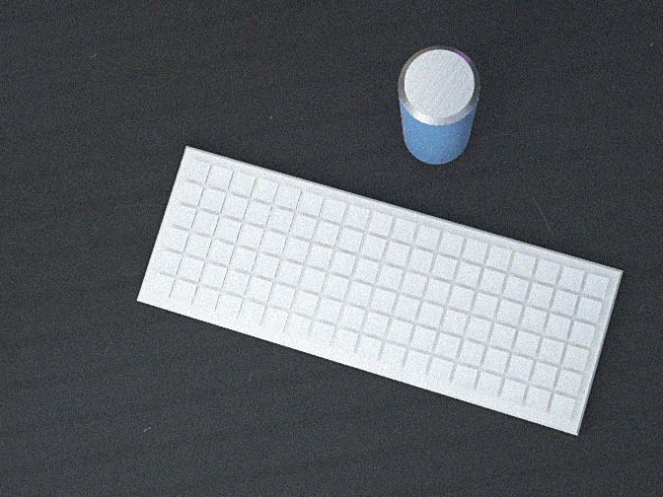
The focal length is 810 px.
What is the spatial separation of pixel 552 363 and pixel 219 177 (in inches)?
11.70

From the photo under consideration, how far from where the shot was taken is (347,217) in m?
0.636

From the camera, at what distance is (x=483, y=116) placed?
649mm

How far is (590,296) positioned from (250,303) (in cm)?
26.3

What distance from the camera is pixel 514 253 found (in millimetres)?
622

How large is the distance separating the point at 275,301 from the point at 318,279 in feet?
0.122

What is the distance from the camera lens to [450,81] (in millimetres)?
518

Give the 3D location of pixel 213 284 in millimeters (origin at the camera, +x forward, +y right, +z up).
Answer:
(643, -92, -28)

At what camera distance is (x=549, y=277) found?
61.4 cm

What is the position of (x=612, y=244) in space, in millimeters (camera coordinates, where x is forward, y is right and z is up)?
(627, 220, 3)

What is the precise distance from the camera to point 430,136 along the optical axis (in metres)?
0.553

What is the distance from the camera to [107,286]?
2.200 feet

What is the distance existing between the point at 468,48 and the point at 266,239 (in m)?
0.224

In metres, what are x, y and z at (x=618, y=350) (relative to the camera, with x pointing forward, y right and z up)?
(0.619, 0.222, -0.079)

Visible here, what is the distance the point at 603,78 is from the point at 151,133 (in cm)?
37.0

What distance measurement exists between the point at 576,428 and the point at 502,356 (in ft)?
0.252

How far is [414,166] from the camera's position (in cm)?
65.1

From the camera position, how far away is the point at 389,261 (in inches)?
24.76
